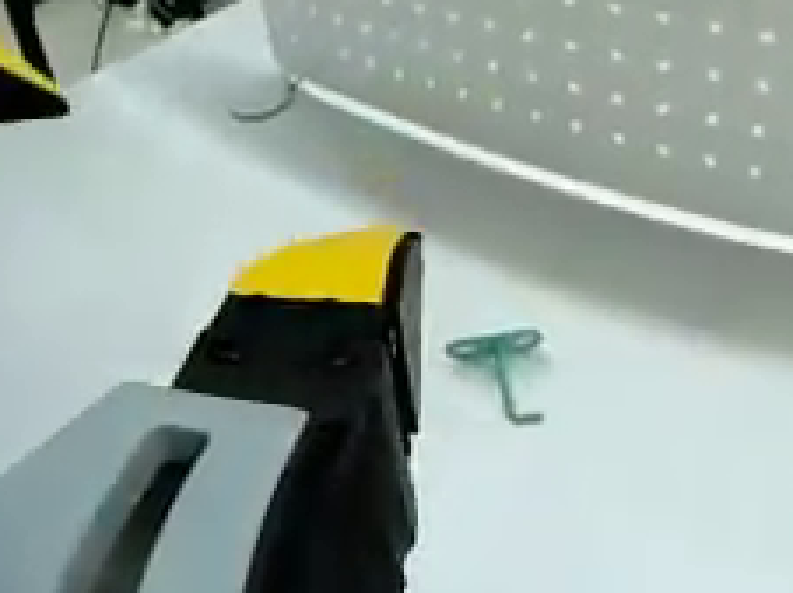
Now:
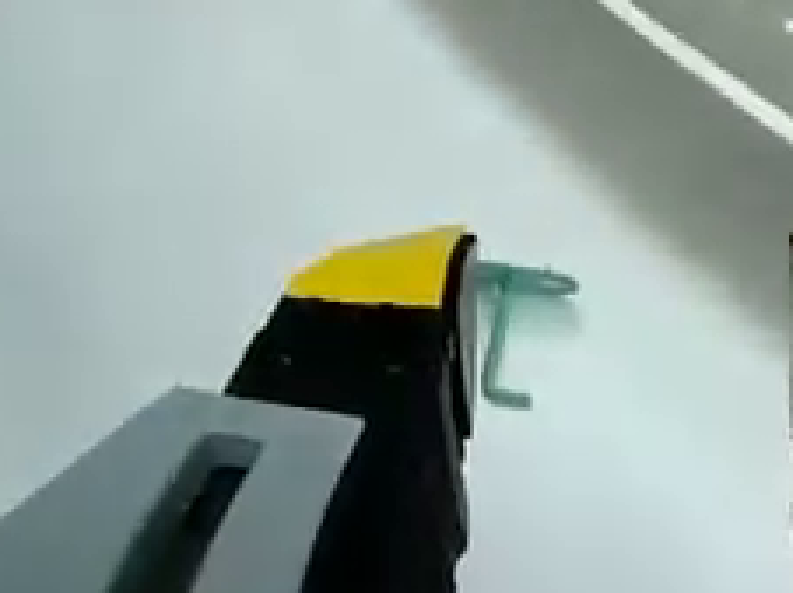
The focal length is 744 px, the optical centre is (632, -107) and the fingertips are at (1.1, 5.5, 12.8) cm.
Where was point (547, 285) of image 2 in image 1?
[520, 343]
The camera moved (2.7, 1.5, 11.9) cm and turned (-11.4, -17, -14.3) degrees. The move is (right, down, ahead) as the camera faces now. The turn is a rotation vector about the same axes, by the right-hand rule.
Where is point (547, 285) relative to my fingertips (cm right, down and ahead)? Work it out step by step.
In image 1: (520, 343)
Lens distortion: too large to triangulate
Depth by eye: about 20.2 cm
Right of the camera: about -2.6 cm
Down from the camera: about 11.9 cm
Offset = (right, down, depth) - fingertips = (-2.6, 11.9, 20.2) - (1.1, 5.5, 12.8) = (-3.7, 6.4, 7.4) cm
Would the fingertips close on that exact spot? no
